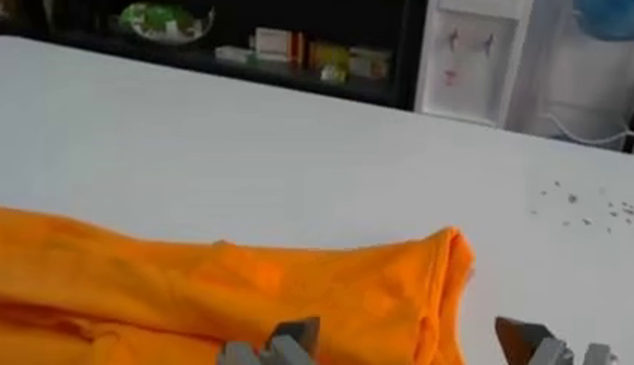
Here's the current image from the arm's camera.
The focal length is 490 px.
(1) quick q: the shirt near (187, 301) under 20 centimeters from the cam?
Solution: No
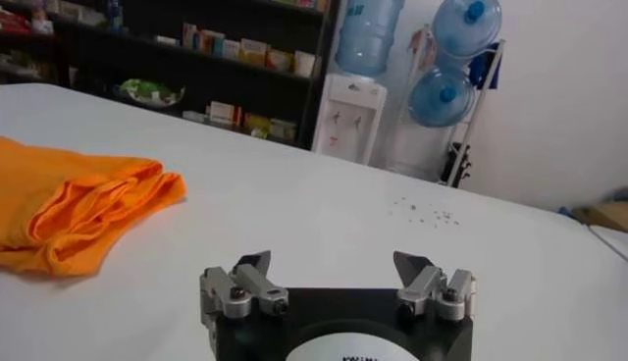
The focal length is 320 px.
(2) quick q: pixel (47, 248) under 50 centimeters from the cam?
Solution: Yes
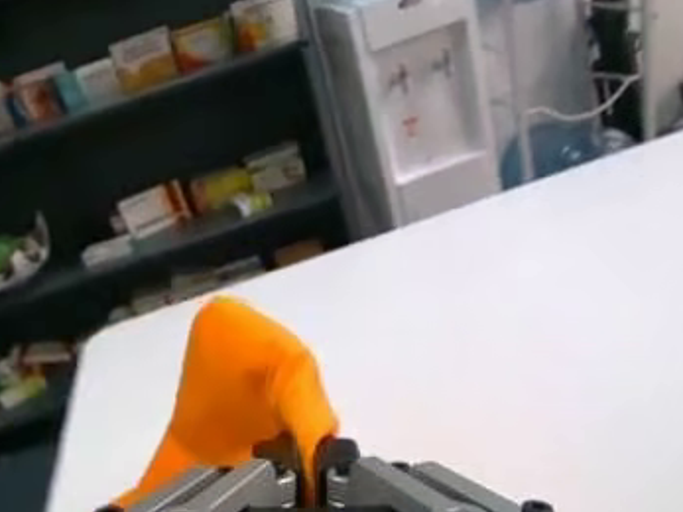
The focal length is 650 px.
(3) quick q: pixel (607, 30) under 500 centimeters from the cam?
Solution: Yes
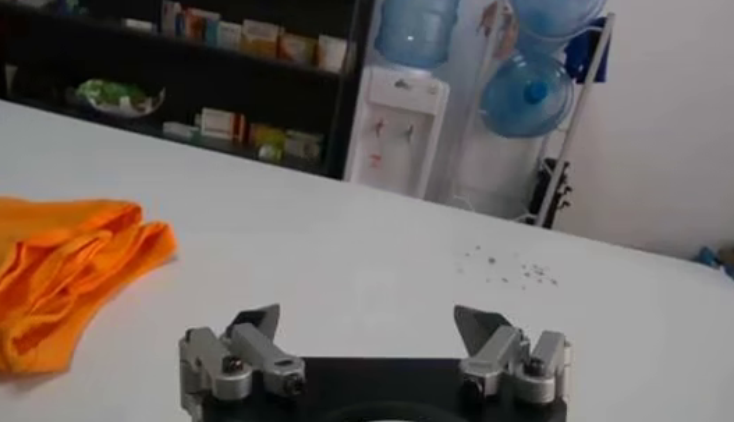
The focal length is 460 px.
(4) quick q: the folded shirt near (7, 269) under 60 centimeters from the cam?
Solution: Yes
